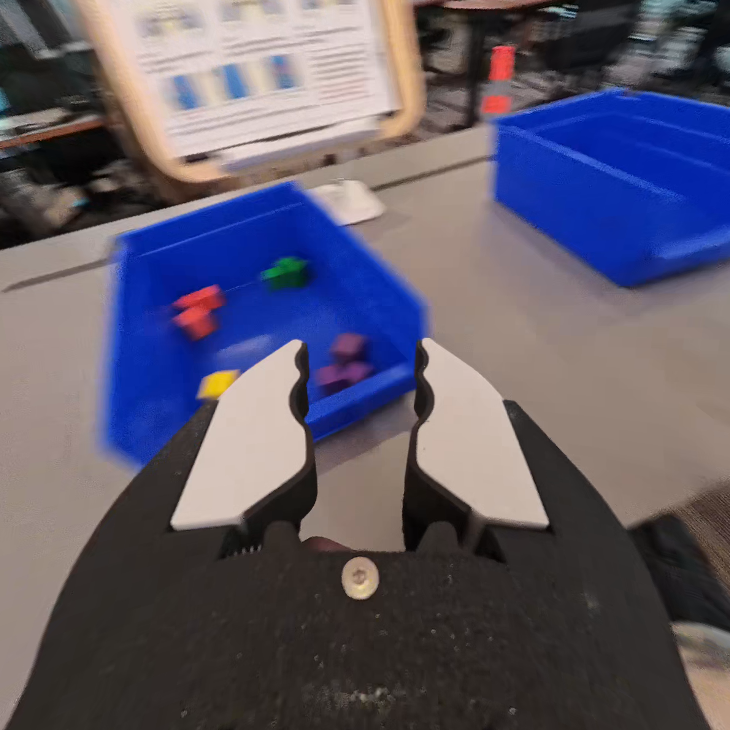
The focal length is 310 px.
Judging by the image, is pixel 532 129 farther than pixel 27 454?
Yes

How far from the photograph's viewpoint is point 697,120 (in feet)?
1.249

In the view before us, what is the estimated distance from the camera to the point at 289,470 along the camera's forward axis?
0.232ft

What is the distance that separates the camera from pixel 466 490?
6.7 cm

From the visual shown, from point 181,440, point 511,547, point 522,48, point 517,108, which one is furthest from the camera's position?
point 522,48

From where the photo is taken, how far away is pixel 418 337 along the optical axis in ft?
0.750

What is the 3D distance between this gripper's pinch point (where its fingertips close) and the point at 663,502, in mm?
239

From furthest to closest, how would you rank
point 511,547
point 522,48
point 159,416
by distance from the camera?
point 522,48 → point 159,416 → point 511,547

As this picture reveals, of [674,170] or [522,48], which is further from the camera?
[522,48]

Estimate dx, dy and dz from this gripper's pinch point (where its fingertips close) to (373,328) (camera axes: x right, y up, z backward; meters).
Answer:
(0.010, 0.027, -0.161)

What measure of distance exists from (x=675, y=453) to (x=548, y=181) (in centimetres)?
32.5

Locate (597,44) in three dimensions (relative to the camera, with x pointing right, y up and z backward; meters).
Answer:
(1.564, 2.158, -2.060)

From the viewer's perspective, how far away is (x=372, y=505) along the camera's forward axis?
0.230 meters

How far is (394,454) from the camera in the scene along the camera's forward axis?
0.253 metres

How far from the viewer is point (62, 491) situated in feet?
0.870

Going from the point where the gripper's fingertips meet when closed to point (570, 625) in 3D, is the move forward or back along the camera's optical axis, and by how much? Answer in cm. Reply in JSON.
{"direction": "back", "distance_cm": 9.9}

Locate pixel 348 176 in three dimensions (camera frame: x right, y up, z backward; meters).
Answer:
(-0.034, 0.381, -0.620)

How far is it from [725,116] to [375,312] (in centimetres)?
48.0

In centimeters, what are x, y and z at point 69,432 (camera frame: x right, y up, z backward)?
(-29.2, -6.7, -30.3)

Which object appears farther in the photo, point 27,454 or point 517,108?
point 517,108

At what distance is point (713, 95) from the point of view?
8.287 feet

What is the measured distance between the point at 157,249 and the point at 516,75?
16.767 ft

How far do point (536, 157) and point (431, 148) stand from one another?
1.198ft

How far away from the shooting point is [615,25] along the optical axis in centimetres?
200.3

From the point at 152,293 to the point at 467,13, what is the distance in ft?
10.230

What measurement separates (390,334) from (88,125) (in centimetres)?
237.6

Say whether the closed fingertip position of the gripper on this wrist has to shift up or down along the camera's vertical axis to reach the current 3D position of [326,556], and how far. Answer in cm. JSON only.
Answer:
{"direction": "down", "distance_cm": 4.2}
